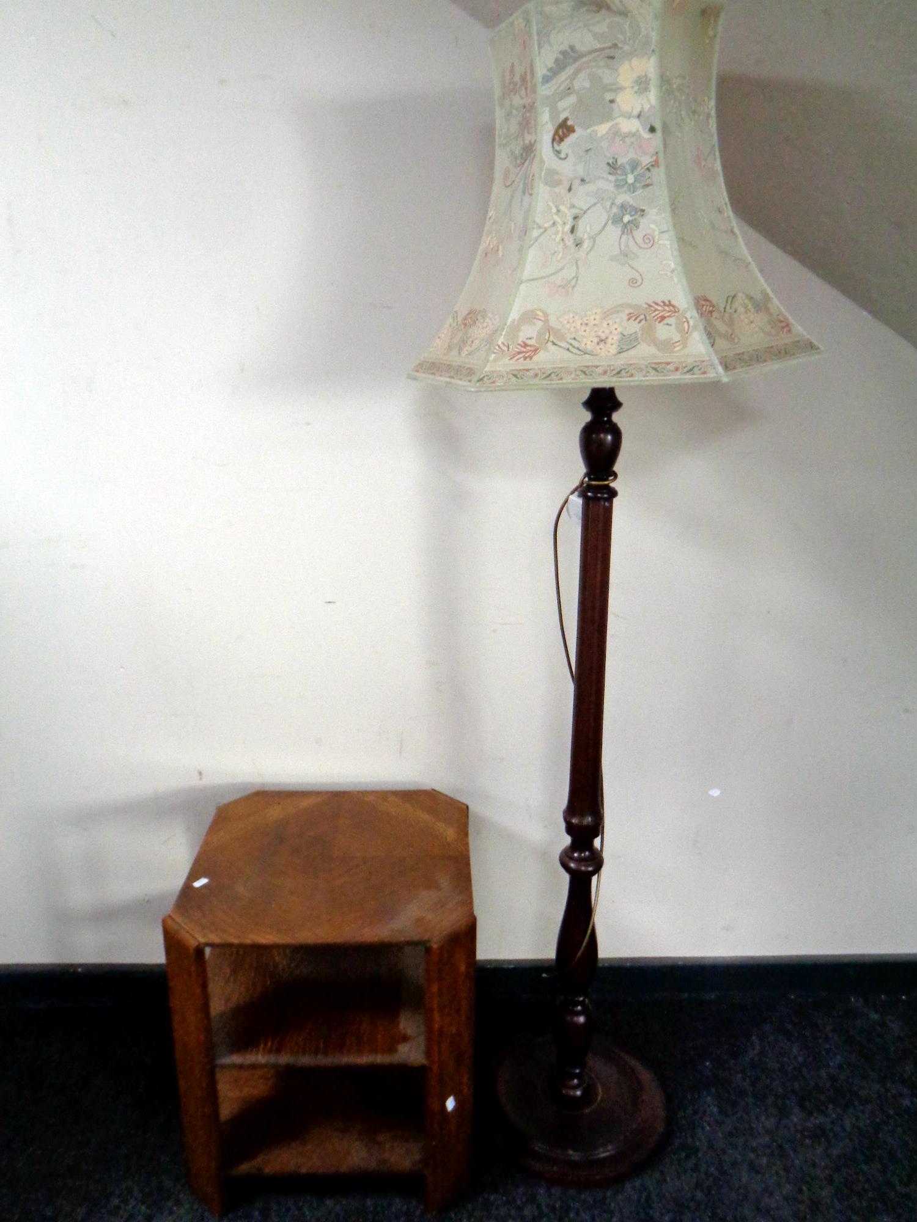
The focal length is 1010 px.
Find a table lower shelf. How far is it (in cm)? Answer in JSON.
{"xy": [321, 1120], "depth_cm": 158.5}
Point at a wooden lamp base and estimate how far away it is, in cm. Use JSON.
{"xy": [571, 1065], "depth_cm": 161.3}
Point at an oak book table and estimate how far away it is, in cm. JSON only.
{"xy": [324, 991], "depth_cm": 157.3}
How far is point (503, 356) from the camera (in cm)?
115.3
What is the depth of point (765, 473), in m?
1.641
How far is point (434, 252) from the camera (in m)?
1.534
